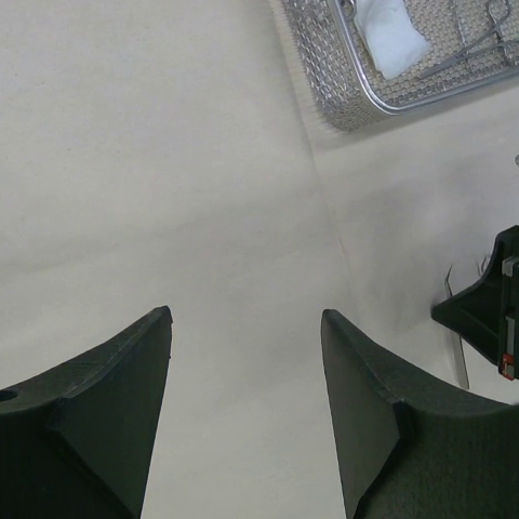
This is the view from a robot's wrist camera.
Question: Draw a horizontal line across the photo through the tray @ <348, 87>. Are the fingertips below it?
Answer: Yes.

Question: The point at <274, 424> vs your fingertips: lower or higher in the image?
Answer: Lower.

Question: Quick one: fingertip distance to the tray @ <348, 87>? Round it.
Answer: Around 19 cm.

